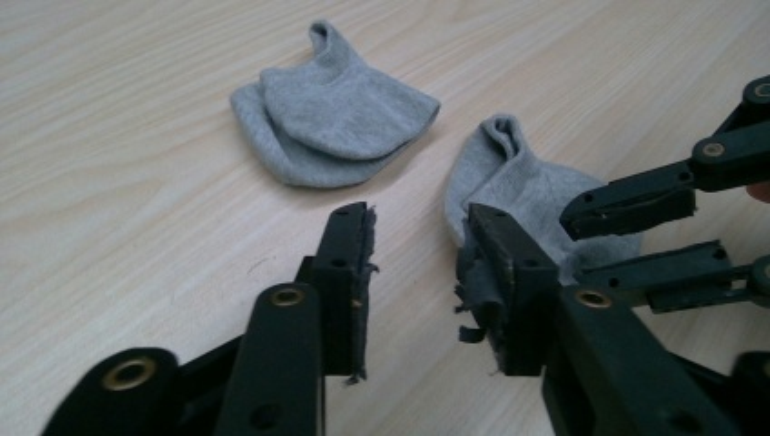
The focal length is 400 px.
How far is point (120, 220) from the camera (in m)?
0.16
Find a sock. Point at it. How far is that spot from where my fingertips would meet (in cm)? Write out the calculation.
Where the fingertips would meet: pixel (418, 244), depth ≈ 11.4 cm
Sock: pixel (329, 115), depth ≈ 18.3 cm
Forward = object depth - fingertip depth = 18.3 - 11.4 = 6.9 cm
Right of the fingertips ≈ -3.5 cm
Down from the fingertips ≈ -5.5 cm
Straight-line distance = √(forward² + right² + down²) = √(6.9² + (-3.5)² + (-5.5)²) = 9.5 cm
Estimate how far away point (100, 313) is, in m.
0.14
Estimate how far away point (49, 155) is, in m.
0.17
